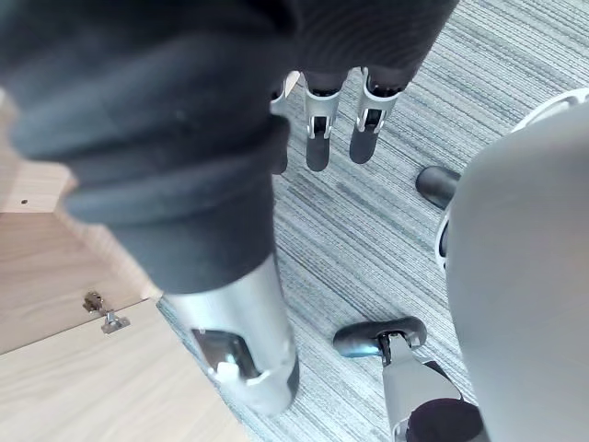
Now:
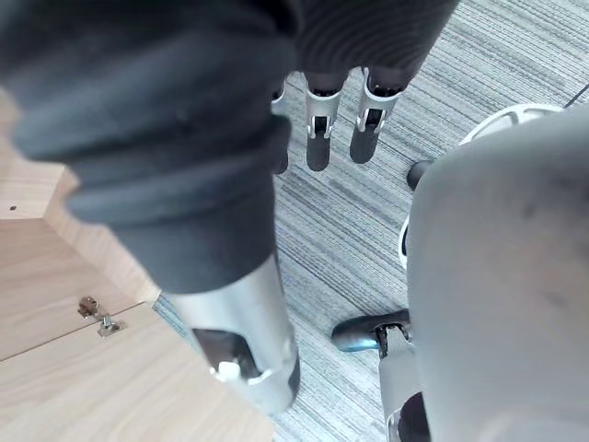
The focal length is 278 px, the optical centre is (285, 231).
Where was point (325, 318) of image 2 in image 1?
[327, 322]
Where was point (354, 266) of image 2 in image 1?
[359, 271]
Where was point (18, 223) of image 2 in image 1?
[28, 217]
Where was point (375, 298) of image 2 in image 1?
[379, 304]
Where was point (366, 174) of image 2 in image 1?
[374, 178]
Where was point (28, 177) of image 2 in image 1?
[39, 172]
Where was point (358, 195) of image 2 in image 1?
[365, 199]
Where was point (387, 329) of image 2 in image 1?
[390, 336]
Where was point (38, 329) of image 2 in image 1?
[43, 322]
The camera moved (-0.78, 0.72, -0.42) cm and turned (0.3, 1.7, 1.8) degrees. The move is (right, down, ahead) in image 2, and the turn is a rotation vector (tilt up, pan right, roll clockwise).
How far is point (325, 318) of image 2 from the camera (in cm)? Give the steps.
In image 1: (327, 322)
Lens distortion: small
With the camera's turn undone = (327, 322) rotated by (-0.3, -1.7, -1.8) degrees = (322, 322)
Disparity in y = 322 − 318 = 4 px, too small to triangulate
Depth by eye ≈ 61.8 cm
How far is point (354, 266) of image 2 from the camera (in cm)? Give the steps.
In image 1: (359, 271)
Lens distortion: small
With the camera's turn undone = (359, 271) rotated by (-0.3, -1.7, -1.8) degrees = (352, 270)
Disparity in y = 270 − 266 = 4 px, too small to triangulate
Depth by eye ≈ 59.1 cm
